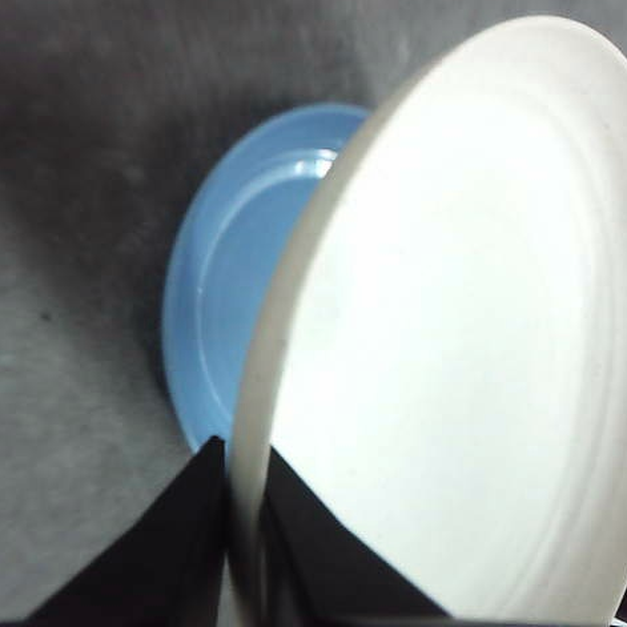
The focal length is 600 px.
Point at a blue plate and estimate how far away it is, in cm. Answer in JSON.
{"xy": [221, 280], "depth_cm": 27.2}
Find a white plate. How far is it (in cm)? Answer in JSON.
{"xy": [469, 348], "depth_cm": 19.3}
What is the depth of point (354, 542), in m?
0.083
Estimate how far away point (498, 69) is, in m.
0.151
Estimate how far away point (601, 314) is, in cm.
23.1
